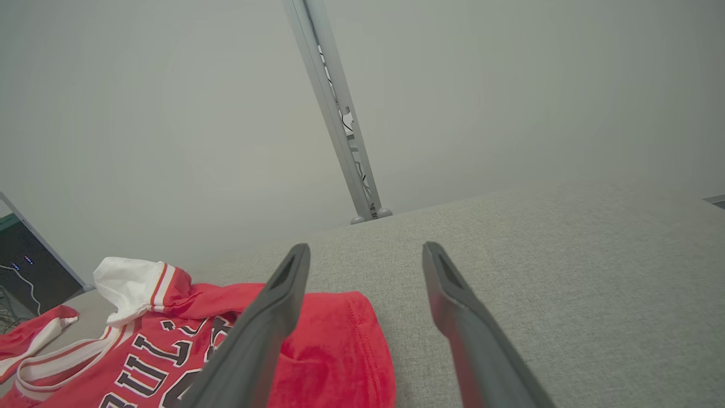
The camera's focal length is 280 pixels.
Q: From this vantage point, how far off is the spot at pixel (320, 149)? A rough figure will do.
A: 627 millimeters
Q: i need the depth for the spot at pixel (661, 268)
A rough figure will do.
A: 205 millimeters
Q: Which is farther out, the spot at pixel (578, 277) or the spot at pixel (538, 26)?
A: The spot at pixel (538, 26)
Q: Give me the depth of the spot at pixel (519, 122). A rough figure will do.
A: 580 millimeters
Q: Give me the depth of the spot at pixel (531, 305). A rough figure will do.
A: 210 millimeters
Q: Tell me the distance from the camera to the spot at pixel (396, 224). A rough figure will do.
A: 386 millimeters
